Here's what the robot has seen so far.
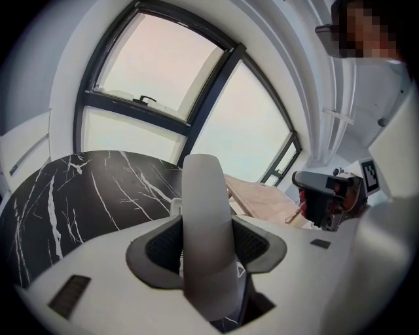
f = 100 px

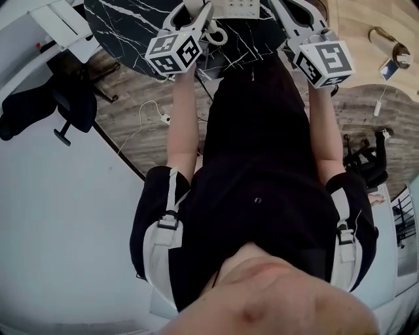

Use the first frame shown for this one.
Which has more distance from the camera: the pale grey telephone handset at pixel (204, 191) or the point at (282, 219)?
The point at (282, 219).
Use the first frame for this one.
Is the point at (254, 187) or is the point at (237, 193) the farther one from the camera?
The point at (254, 187).
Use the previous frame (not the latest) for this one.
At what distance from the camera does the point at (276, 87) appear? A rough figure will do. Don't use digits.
Seven hundred ninety-four millimetres.
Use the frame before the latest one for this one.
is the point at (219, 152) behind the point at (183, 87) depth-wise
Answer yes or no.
Yes.
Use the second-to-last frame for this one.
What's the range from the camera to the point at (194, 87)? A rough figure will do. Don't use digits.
Six hundred fifty-one millimetres.
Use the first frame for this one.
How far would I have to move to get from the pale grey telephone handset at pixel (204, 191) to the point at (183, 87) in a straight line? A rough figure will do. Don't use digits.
Eight hundred forty-eight millimetres.
